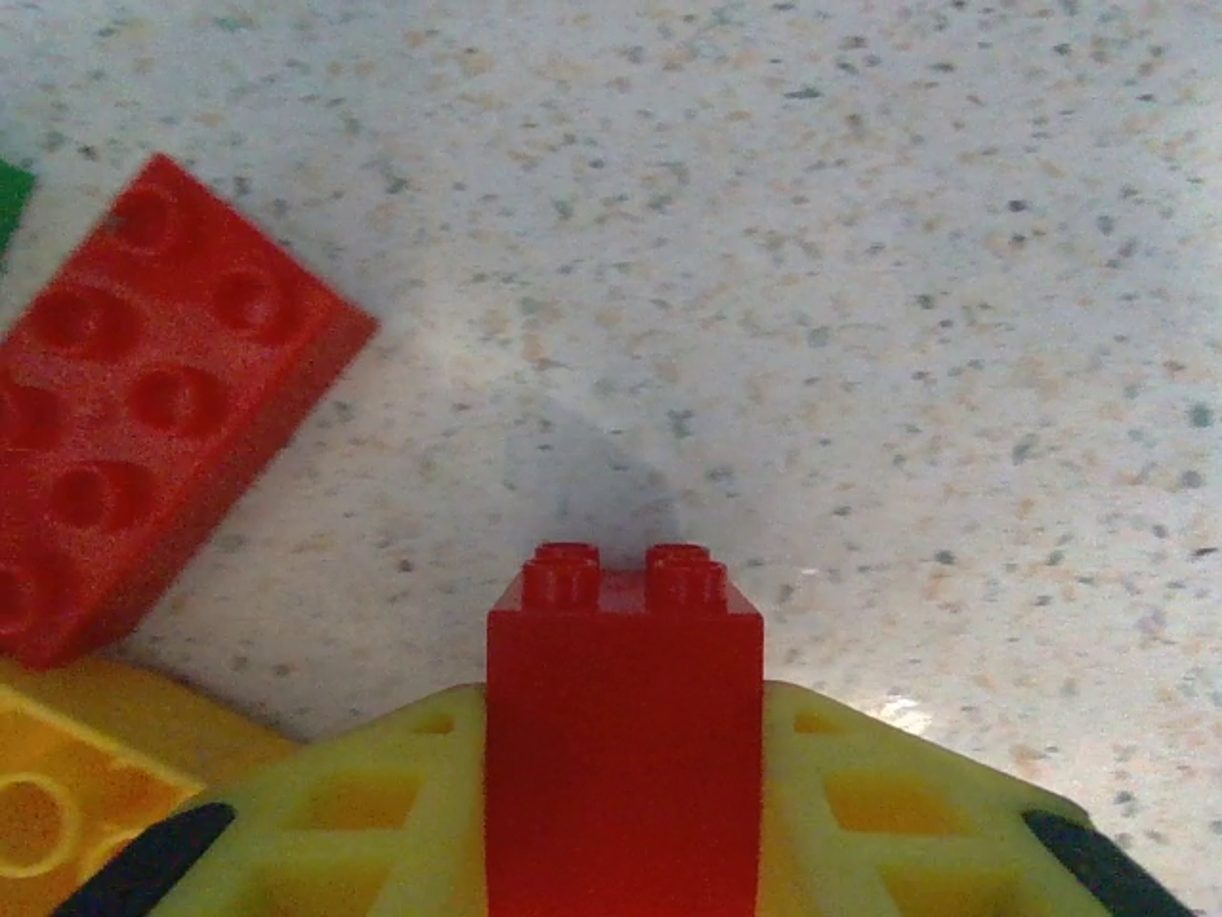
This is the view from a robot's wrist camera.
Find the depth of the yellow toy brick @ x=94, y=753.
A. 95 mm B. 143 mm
A. 95 mm
